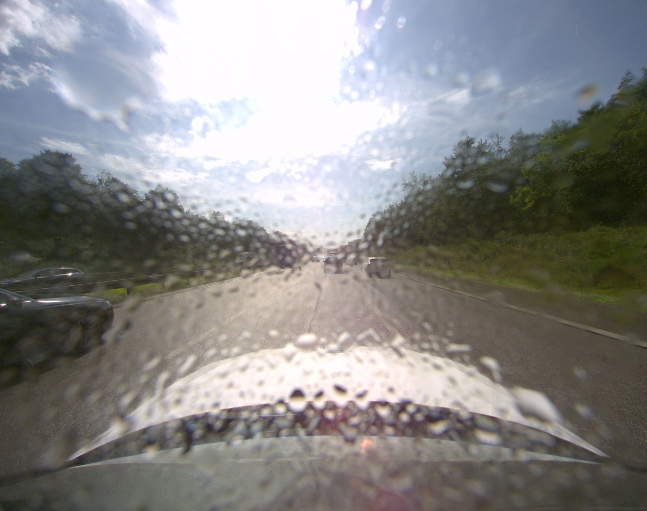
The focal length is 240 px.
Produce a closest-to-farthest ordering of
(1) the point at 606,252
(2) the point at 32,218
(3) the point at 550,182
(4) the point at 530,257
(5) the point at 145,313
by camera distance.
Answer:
(5) the point at 145,313 → (1) the point at 606,252 → (4) the point at 530,257 → (3) the point at 550,182 → (2) the point at 32,218

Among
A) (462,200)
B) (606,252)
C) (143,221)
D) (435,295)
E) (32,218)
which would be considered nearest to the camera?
(435,295)

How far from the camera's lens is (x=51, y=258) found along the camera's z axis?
29.6 meters

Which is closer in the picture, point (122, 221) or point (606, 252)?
point (606, 252)

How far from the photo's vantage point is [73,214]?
114ft

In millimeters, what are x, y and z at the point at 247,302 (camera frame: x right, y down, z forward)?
(-2703, 1595, 8119)

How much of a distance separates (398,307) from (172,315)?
6.22 meters

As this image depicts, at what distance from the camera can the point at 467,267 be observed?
20428 mm

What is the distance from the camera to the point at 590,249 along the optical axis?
39.3 ft

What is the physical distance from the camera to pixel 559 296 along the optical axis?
8950mm

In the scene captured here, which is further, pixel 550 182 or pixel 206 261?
pixel 206 261

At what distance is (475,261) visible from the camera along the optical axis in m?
20.1

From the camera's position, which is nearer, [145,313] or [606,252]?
[145,313]

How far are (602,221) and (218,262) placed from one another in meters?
70.1

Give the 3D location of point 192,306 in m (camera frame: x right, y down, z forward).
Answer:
(-4.28, 1.62, 7.66)

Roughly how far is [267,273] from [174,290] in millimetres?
11702

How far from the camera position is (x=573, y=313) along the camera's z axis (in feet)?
19.9

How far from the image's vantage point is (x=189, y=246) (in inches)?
2467

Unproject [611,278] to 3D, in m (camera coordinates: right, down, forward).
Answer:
(11.83, 1.00, 10.11)

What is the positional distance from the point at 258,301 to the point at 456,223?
1185 inches

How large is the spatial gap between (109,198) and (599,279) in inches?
2559

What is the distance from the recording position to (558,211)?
17.6 metres

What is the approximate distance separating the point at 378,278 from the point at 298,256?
12.6m
